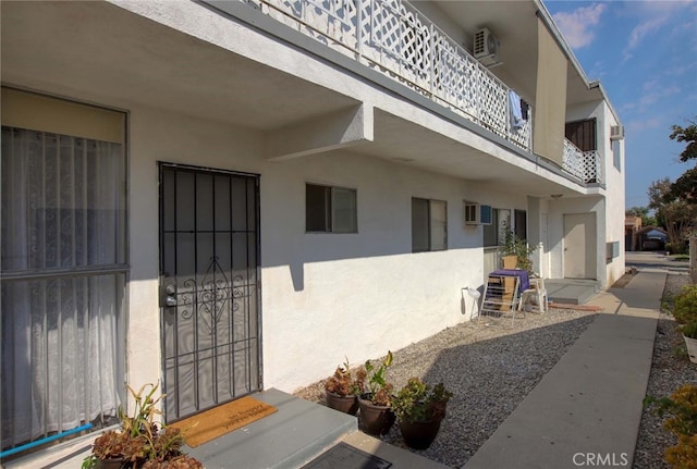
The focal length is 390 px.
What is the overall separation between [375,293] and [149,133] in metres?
3.79

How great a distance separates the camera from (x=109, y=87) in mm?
2953

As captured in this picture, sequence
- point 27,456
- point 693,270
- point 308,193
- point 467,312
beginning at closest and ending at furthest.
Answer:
point 27,456, point 308,193, point 467,312, point 693,270

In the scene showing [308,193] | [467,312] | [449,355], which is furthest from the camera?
[467,312]

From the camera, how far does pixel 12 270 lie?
273 cm

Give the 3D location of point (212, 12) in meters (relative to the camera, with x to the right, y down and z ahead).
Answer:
(-0.82, -1.34, 2.33)

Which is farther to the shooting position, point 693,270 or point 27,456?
point 693,270

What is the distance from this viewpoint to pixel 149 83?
2.88 m

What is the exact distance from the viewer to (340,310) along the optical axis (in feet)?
17.4

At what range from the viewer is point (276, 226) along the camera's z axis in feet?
14.7

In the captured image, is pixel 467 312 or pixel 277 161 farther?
pixel 467 312

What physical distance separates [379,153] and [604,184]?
33.2 feet

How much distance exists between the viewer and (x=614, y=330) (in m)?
7.14

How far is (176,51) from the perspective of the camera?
2.39 m

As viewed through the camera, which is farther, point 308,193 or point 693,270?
point 693,270

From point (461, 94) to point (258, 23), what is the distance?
3.96 m

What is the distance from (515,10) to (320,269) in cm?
621

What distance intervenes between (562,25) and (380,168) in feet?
19.3

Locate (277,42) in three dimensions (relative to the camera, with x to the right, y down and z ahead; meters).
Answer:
(-0.50, -1.35, 2.73)

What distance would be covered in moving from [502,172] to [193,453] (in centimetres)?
692

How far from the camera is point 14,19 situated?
2000mm

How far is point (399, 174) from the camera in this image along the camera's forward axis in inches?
258

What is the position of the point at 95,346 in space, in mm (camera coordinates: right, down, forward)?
(-2059, 912, 3146)
